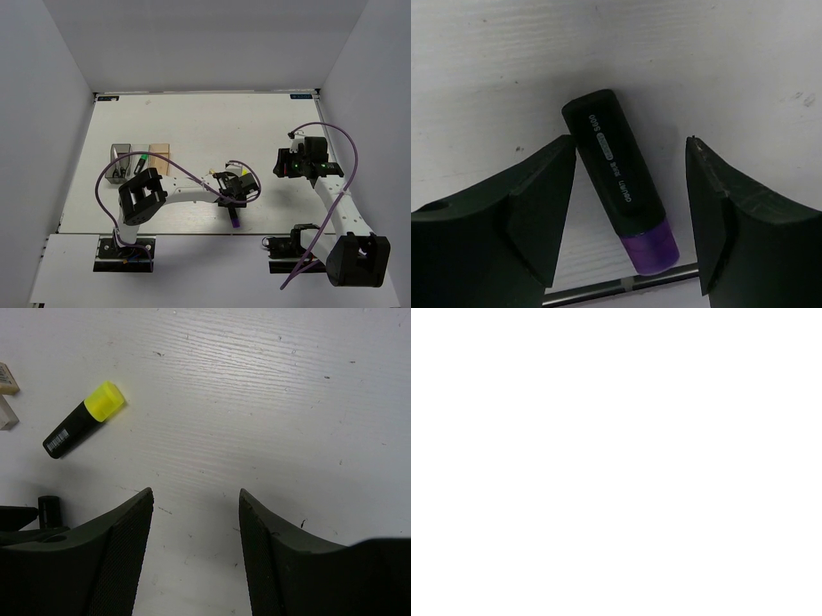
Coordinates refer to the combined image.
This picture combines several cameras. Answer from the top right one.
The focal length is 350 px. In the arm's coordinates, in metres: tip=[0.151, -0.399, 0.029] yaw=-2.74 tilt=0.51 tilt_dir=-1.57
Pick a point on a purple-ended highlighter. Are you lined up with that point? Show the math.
Purple-ended highlighter: at (619, 181)
Going straight down, the gripper lands at: (626, 137)
Offset right in the image ~ -0.005 m
Offset up in the image ~ -0.021 m
Image right, in the arm's axes = (cos(yaw), sin(yaw)) = (cos(-2.74), sin(-2.74)) = (-0.920, -0.391)
Image up, in the arm's axes = (-sin(yaw), cos(yaw)) = (0.391, -0.920)
Move = offset right * image right + offset up * image up = -0.005 * (-0.920, -0.391) + (-0.021) * (0.391, -0.920) = (-0.004, 0.021) m
Target = tip + move = (0.151, -0.399) + (-0.004, 0.021) = (0.147, -0.378) m
Length of the move = sqrt((-0.004)**2 + 0.021**2) = 0.021 m
Lined up (within 0.02 m)? 0.021 >= 0.02, so no
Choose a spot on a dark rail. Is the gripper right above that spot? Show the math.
Dark rail: at (621, 289)
Going straight down, the gripper lands at: (626, 137)
Offset right in the image ~ -0.004 m
Offset up in the image ~ -0.114 m
Image right, in the arm's axes = (cos(yaw), sin(yaw)) = (cos(-2.74), sin(-2.74)) = (-0.920, -0.391)
Image up, in the arm's axes = (-sin(yaw), cos(yaw)) = (0.391, -0.920)
Move = offset right * image right + offset up * image up = -0.004 * (-0.920, -0.391) + (-0.114) * (0.391, -0.920) = (-0.041, 0.106) m
Target = tip + move = (0.151, -0.399) + (-0.041, 0.106) = (0.110, -0.293) m
Length of the move = sqrt((-0.041)**2 + 0.106**2) = 0.114 m
Lined up (within 0.02 m)? 0.114 >= 0.02, so no
